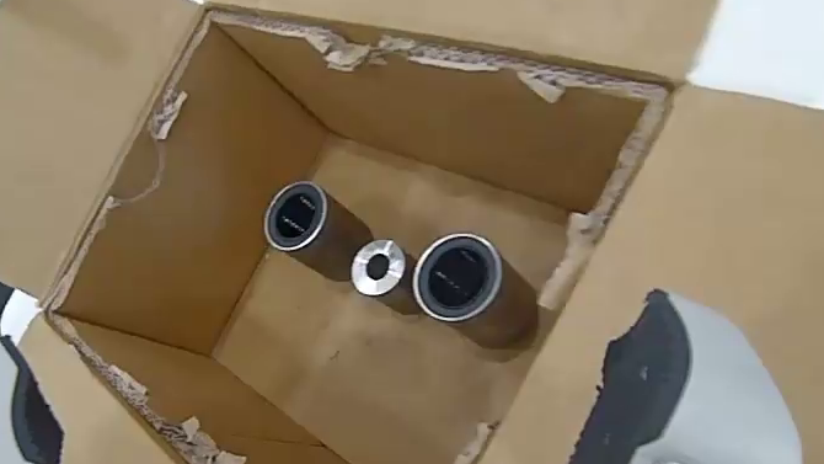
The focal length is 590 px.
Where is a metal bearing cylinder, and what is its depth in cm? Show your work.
Pixel: (464, 283)
Endpoints: (420, 256), (537, 323)
Size in the image = √((537 − 420)² + (323 − 256)²) = 135 px
Physical size ≈ 8.2 cm
Depth = focal length × physical size / size in the image = 590 × 8.2 / 135 = 35.8 cm
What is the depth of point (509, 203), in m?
0.392
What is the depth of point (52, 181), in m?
0.382
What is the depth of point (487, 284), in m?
0.315
